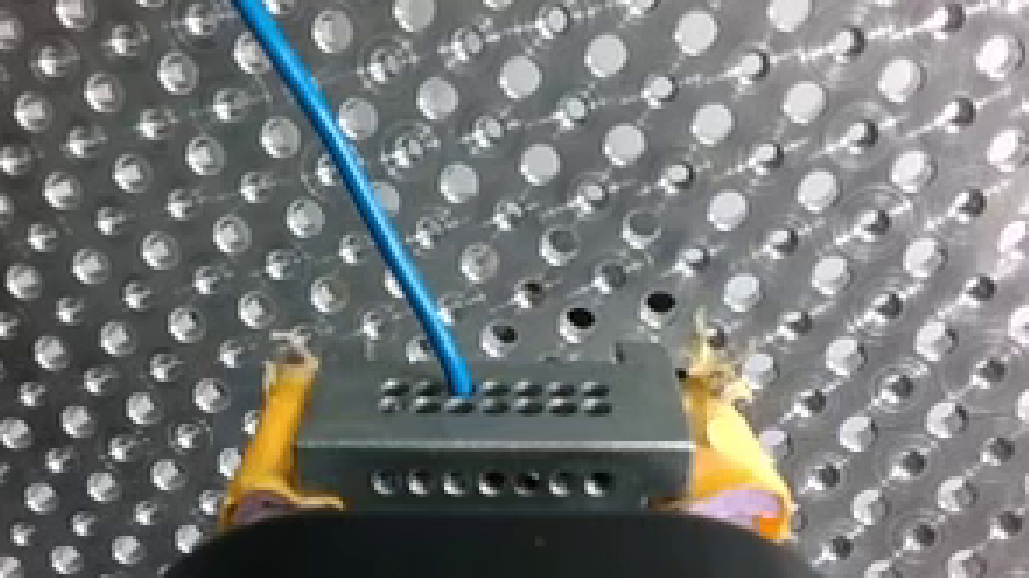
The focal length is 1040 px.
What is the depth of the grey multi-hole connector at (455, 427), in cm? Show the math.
Physical span ≈ 4.3 cm
Endpoints: (302, 427), (687, 427)
Span in pixels = 687 - 302 = 385 px
Distance from the camera = focal length · physical span / span in pixels = 1040 · 4.3 / 385 = 11.6 cm
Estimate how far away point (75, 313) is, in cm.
27.8
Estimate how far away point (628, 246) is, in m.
0.246
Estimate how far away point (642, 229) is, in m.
0.244
